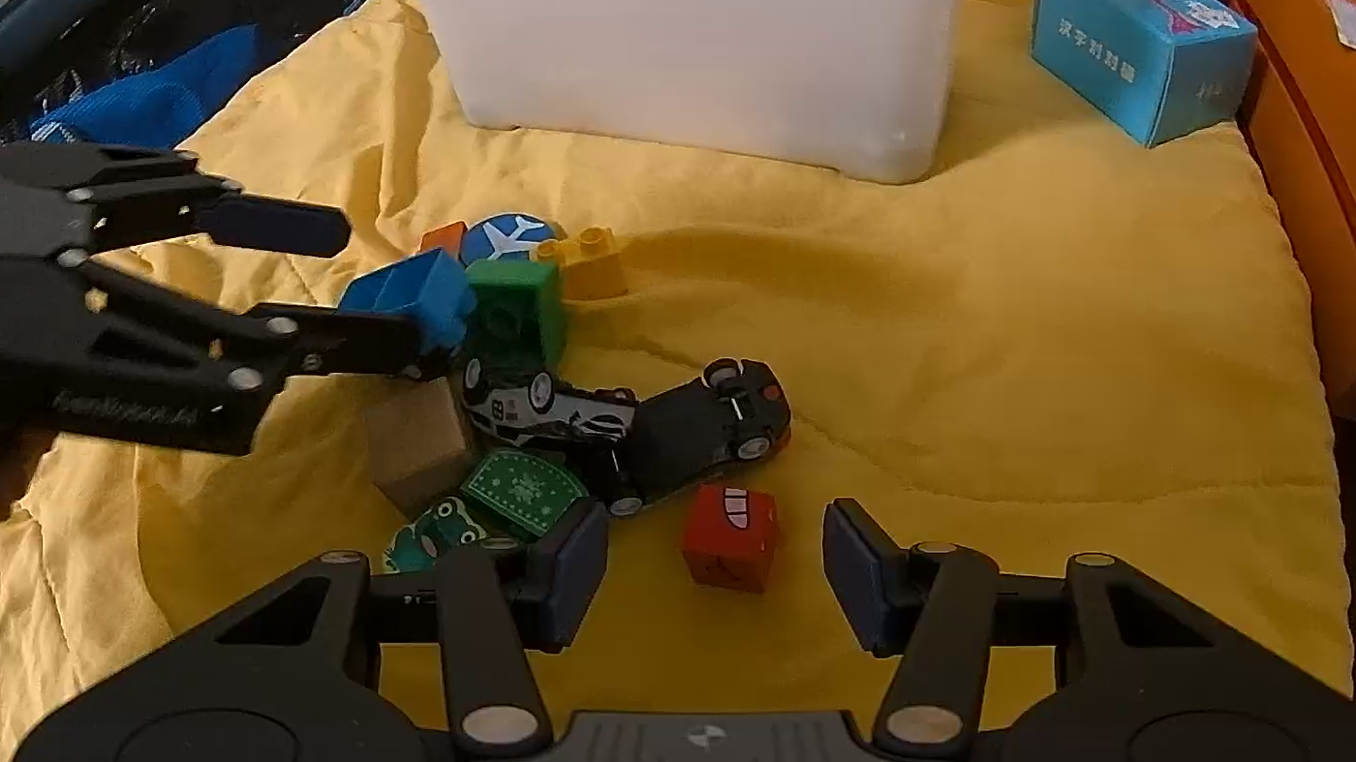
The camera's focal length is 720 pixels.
Tell me how wide the red cube near (x=730, y=535) is. I need it in meters.
=> Probably around 0.024 m.
Need depth of the blue box near (x=1142, y=49) from the camera. I need it in meters.
=> It's about 0.280 m away.
I'd like the distance from the camera to the blue brick near (x=416, y=291). I need it in meters.
=> Looks like 0.207 m.
